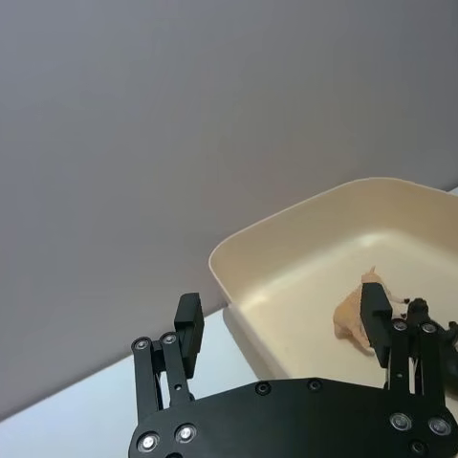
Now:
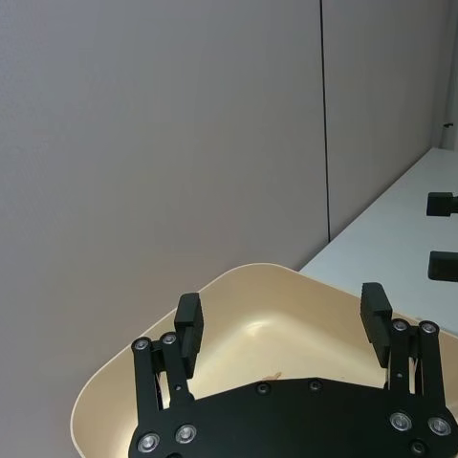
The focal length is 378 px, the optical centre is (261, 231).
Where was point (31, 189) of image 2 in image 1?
[191, 77]
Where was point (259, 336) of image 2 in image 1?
[372, 246]
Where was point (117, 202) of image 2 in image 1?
[249, 98]
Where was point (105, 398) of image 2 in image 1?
[233, 255]
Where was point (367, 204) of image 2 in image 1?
out of view
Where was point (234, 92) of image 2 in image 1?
[352, 13]
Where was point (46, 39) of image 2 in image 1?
out of view
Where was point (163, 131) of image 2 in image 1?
[287, 43]
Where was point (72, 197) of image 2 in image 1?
[217, 88]
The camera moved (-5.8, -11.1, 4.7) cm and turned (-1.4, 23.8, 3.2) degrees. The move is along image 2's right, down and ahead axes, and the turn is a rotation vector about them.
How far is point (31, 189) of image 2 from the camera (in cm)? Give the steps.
Same point in image 1: (191, 77)
Lens distortion: small
Without the rotation = (191, 77) rotated by (1.4, -23.8, -3.2) degrees = (-11, 44)
Disparity in y = 44 - 189 = -145 px
Pixels from centre = 44 - 231 = -187 px
Depth = (focal length × move down - pixels from centre × move ahead) / disparity = (378 × (-11.1) - (-187) × 4.7) / (-145) = (-4195.8 - (-878.9)) / (-145) = -3316.9 / (-145) = 22.9 cm
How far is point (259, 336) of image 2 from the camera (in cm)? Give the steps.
Same point in image 1: (372, 246)
Lens distortion: small
Without the rotation = (372, 246) rotated by (1.4, -23.8, -3.2) degrees = (212, 235)
Disparity in y = 235 - 336 = -101 px
Pixels from centre = 235 - 231 = 4 px
Depth = (focal length × move down - pixels from centre × move ahead) / disparity = (378 × (-11.1) - 4 × 4.7) / (-101) = (-4195.8 - 18.8) / (-101) = -4214.6 / (-101) = 41.7 cm
